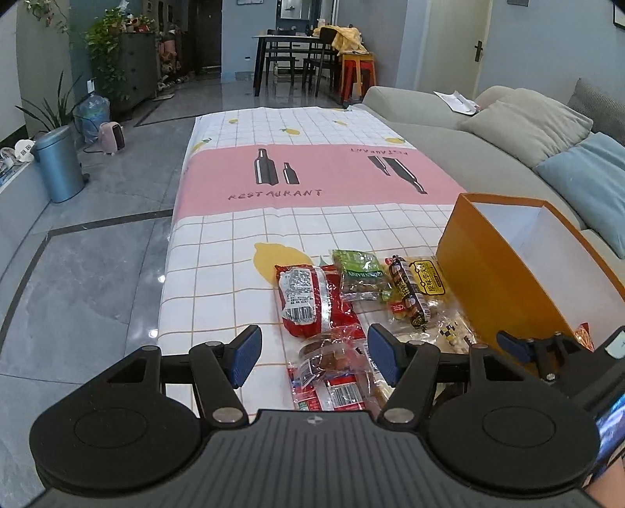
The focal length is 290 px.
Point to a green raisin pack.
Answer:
[361,276]

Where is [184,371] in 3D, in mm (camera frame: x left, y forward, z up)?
(44, 87, -36)

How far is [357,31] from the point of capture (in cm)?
231.3

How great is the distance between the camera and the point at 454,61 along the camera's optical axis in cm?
201.1

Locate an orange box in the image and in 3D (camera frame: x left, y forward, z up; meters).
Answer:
[492, 273], at (-0.193, 0.276, -0.012)

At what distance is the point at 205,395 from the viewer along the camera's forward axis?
0.067 meters

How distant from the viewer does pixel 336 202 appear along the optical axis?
1.588 ft

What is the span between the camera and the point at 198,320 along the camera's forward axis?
295 mm

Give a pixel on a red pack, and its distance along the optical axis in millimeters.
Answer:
(302, 299), 293 millimeters

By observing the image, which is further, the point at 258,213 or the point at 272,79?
the point at 272,79

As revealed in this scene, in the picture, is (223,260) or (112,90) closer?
(223,260)

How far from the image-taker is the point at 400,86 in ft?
7.129

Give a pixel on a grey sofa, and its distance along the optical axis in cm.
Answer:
[488, 156], 77.1 cm

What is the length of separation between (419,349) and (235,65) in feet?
16.209

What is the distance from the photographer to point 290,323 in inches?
11.14

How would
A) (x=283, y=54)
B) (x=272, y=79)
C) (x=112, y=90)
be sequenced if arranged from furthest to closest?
(x=272, y=79) > (x=283, y=54) > (x=112, y=90)

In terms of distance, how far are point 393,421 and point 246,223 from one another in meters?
0.393

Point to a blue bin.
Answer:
(59, 163)

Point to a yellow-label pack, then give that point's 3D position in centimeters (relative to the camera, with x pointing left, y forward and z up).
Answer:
(427, 277), at (-13.3, 32.6, -1.7)

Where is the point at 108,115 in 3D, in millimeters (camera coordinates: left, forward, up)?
(1696, 1721, 1215)

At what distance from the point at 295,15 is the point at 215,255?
16.837 ft

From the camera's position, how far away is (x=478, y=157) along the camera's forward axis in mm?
758

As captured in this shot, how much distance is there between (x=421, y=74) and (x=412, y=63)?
136 millimetres
